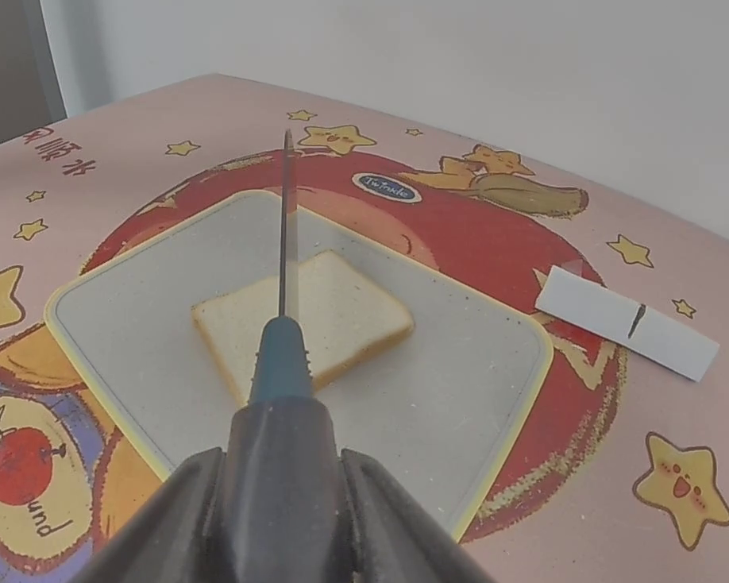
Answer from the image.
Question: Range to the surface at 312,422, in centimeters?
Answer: 7.4 centimeters

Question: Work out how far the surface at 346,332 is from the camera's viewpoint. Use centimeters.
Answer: 21.3 centimeters

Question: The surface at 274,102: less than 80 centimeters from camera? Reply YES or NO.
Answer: YES

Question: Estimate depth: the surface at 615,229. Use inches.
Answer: 13.5 inches

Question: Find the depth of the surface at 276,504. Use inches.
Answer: 2.5 inches

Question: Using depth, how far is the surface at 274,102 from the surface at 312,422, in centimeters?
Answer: 52.2 centimeters

